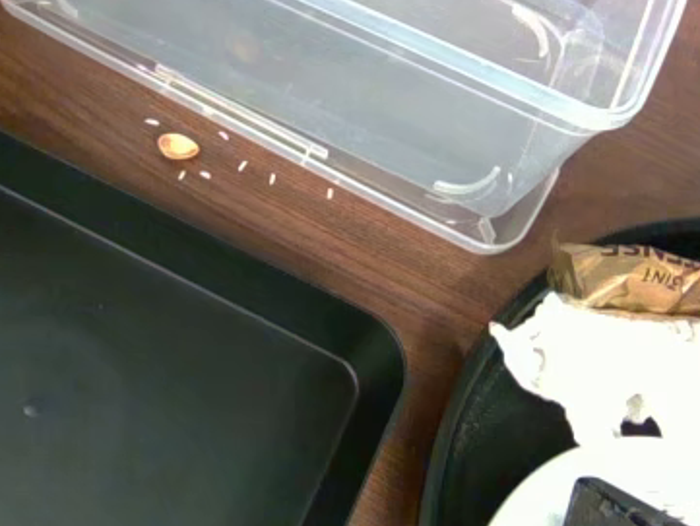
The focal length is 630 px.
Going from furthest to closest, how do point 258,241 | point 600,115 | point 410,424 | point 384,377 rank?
point 258,241 → point 410,424 → point 384,377 → point 600,115

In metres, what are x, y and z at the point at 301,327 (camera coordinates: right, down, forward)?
(-0.023, 0.029, 0.286)

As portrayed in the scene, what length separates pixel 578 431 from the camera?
0.28m

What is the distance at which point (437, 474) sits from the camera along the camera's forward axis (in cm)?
26.5

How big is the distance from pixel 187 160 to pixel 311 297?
0.358 ft

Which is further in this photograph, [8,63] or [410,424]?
[8,63]

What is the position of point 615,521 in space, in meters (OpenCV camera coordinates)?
(0.035, 0.034, 0.087)

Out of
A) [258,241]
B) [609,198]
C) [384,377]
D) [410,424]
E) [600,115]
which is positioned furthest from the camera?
[609,198]

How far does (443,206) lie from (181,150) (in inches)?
5.45

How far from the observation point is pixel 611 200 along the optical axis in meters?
0.37

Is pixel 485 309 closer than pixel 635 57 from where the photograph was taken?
No

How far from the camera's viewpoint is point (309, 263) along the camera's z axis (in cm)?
31.3

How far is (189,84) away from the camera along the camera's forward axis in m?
0.34

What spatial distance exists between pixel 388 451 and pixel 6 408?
0.17 metres

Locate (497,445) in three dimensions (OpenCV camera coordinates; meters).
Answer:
(0.065, 0.082, 0.288)

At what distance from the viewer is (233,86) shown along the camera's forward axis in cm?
33.0

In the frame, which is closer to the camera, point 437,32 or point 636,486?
point 636,486

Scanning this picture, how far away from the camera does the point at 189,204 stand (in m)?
0.31

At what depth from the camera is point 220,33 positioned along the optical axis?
0.30 m

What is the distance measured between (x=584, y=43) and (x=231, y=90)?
0.21 metres

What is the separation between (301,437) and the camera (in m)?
0.27

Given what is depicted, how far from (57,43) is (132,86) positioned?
0.05 metres

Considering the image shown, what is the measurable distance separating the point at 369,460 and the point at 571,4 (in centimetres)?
31.0
